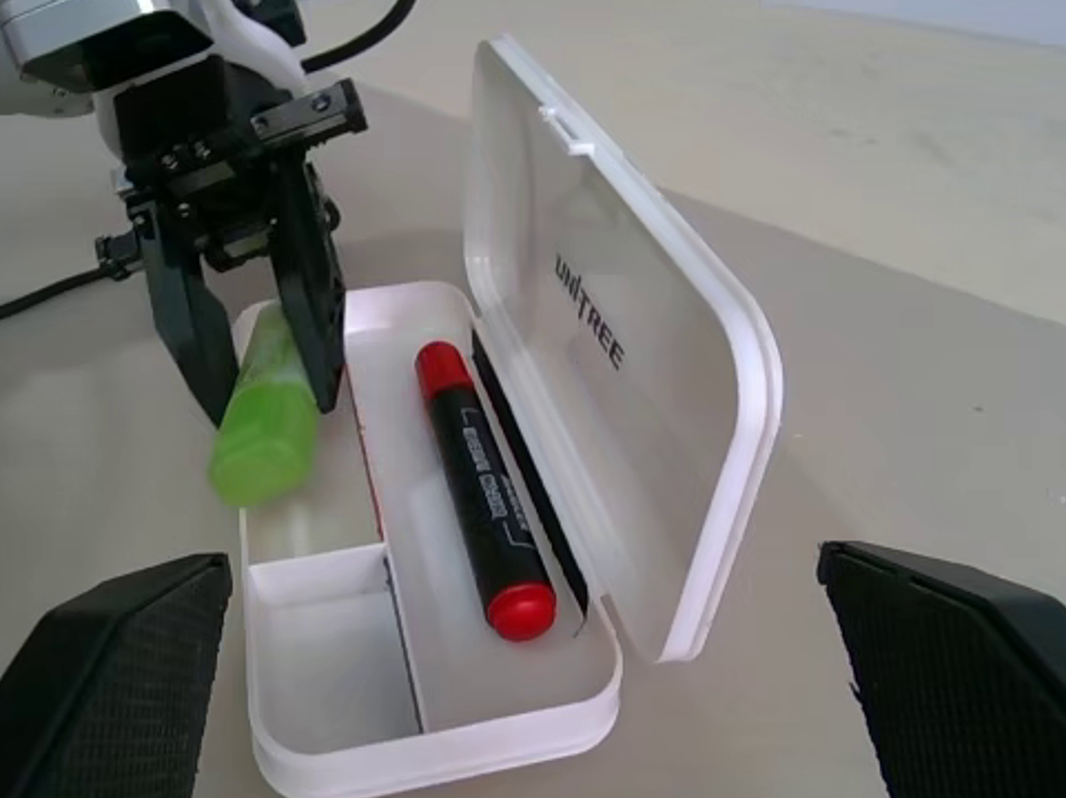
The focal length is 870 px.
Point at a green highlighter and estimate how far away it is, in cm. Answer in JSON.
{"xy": [262, 459], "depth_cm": 23.4}
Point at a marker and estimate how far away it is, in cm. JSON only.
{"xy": [513, 584], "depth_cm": 21.5}
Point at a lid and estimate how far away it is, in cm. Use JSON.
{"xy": [632, 351], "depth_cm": 19.5}
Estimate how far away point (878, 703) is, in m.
0.089
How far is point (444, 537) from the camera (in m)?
0.253
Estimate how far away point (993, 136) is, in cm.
49.8
